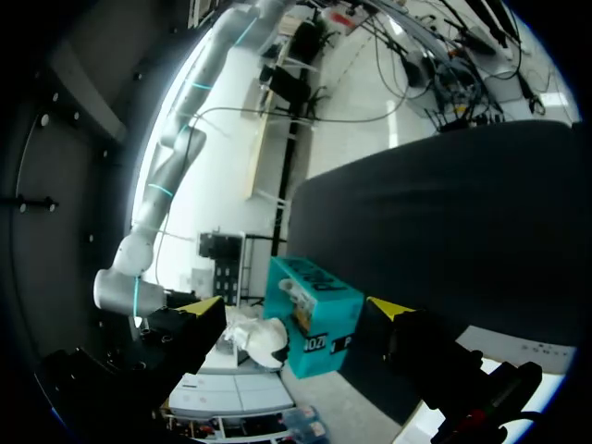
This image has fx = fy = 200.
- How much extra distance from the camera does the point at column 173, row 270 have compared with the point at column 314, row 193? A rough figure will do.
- 1.9 meters
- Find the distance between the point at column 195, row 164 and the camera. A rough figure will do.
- 2.8 meters
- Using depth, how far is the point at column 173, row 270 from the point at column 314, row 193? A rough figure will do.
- 3.0 meters
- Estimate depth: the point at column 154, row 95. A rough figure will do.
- 2.1 meters
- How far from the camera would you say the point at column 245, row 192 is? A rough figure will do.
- 3.0 meters
